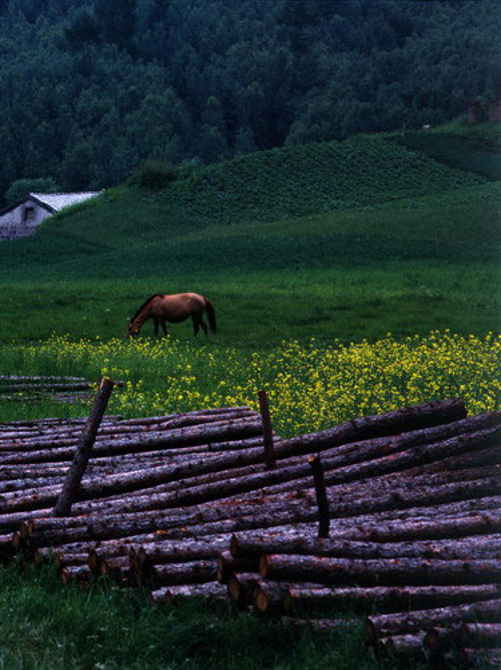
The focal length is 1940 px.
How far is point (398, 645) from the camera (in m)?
11.984
